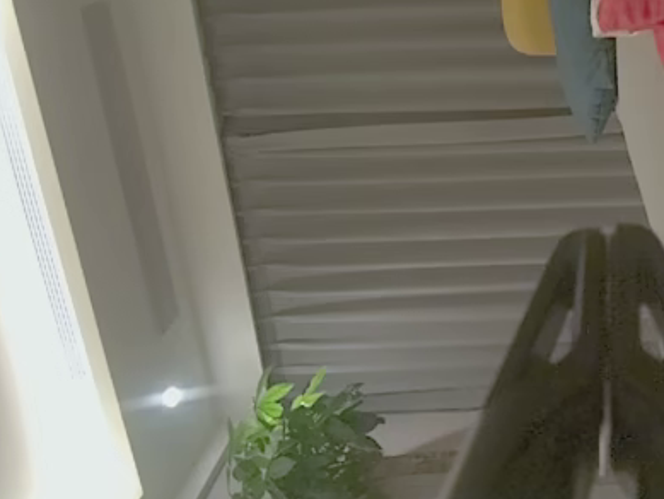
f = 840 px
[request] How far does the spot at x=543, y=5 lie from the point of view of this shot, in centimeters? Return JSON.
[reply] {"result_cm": 282.8}
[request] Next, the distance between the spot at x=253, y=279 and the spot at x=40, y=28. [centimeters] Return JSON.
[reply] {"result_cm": 157.3}
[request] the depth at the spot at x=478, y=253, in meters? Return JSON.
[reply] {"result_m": 4.234}
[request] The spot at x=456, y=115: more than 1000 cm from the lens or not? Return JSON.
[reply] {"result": false}
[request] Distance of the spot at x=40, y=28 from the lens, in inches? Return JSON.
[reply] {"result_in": 140.7}
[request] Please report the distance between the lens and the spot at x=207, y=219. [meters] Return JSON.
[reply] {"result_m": 4.427}
